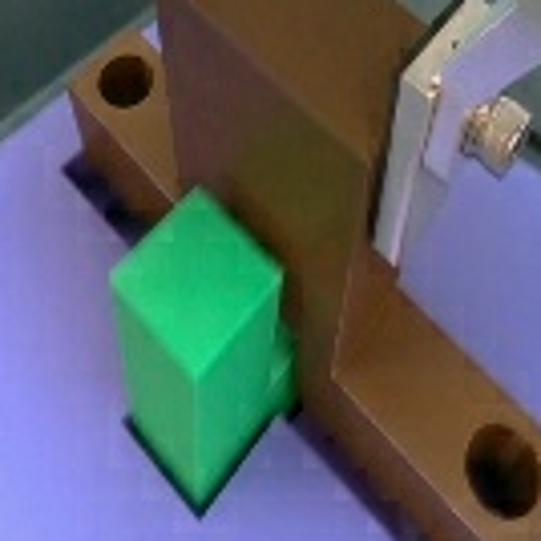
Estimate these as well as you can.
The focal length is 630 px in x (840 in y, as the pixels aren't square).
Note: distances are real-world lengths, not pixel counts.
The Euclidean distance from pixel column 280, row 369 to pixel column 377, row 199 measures 65 mm.
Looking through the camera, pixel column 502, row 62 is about 97 mm away.
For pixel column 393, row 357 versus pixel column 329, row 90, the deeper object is pixel column 393, row 357.
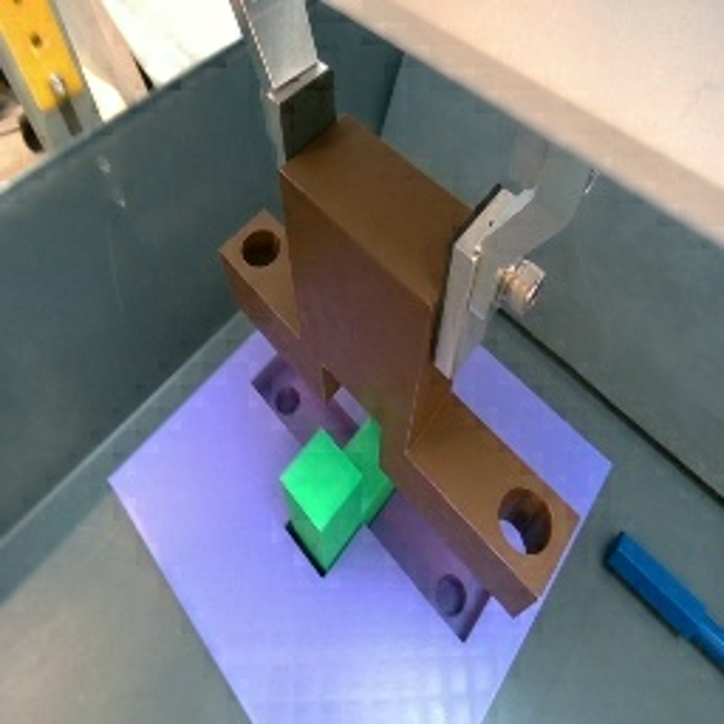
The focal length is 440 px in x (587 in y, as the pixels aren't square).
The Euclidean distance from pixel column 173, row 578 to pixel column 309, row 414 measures 119 mm.
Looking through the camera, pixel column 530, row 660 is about 284 mm away.
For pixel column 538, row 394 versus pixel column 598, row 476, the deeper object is pixel column 538, row 394.
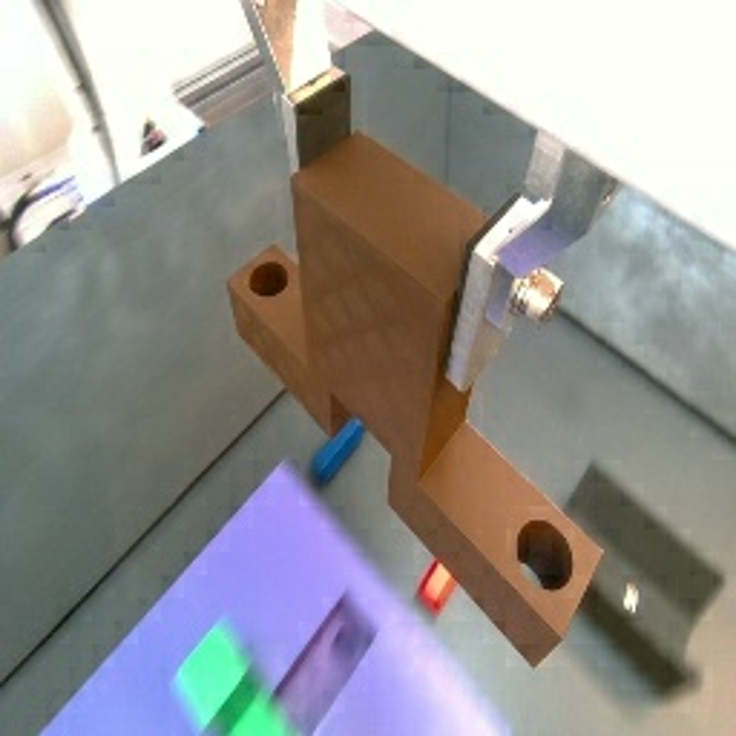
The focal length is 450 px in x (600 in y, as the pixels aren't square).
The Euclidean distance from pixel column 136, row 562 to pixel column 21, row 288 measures 196 mm.
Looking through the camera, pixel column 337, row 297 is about 158 mm away.
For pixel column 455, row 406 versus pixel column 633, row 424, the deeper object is pixel column 633, row 424.
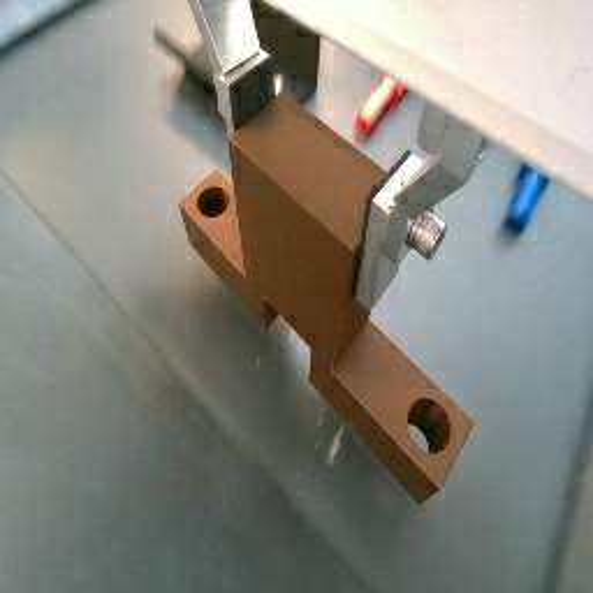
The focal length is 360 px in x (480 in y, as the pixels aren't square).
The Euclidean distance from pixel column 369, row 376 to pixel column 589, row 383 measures 163 mm.
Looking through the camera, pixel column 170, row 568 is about 136 mm away.
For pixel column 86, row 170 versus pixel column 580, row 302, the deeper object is pixel column 86, row 170.
